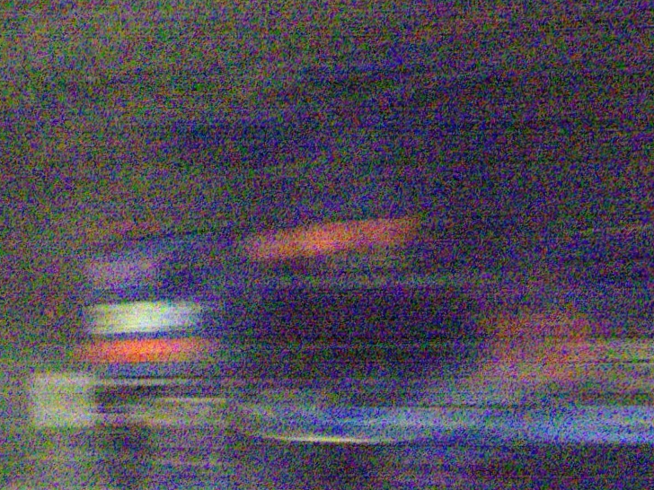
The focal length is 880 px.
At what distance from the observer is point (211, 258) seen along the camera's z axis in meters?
8.82

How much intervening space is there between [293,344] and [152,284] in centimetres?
170

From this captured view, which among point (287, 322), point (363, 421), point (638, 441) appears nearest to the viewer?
point (638, 441)

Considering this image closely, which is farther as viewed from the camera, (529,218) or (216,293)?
(529,218)

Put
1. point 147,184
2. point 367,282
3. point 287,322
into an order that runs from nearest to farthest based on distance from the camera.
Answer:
point 367,282 → point 287,322 → point 147,184

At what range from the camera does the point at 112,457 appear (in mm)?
8717

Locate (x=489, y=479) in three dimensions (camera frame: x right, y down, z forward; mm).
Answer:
(1473, 2075, 8226)

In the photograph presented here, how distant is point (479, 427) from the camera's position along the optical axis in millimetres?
7481

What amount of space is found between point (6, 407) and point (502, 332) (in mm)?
8317

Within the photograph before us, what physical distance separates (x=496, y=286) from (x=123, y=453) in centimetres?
394

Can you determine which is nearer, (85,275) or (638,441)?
(638,441)

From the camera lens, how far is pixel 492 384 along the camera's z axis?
7.29 metres

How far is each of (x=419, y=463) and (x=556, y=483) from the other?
5.20ft

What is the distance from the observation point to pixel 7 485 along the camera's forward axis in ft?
39.4

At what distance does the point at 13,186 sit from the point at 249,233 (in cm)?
484

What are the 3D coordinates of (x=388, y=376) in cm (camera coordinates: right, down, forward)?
(62, 130, 924)

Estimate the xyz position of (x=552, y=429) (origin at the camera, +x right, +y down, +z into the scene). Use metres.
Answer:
(1.79, 1.43, 7.34)

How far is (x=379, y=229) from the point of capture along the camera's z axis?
7979mm

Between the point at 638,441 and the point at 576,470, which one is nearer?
the point at 638,441

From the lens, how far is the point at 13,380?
13.0m

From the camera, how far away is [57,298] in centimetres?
1258

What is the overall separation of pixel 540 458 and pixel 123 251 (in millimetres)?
4533

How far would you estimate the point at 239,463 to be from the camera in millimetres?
8386
